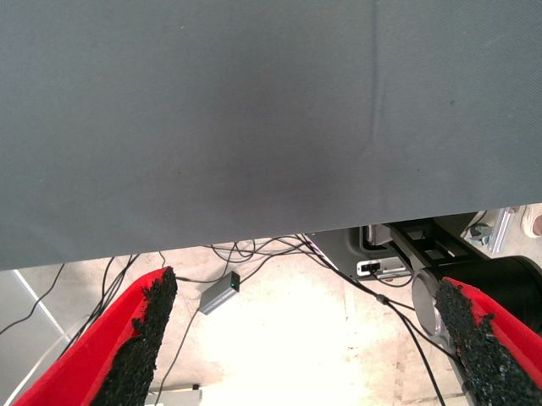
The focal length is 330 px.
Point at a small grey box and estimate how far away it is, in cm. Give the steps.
Location: (226, 288)
Edge pixels: (200, 306), (239, 278)
Span in pixels = √((239 − 200)² + (306 − 278)²) = 48 px
Physical span ≈ 21.1 cm
Distance = focal length × physical span / span in pixels = 330 × 21.1 / 48 = 145.1 cm
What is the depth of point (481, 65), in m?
0.19
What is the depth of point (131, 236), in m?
0.24
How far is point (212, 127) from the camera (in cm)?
19.8
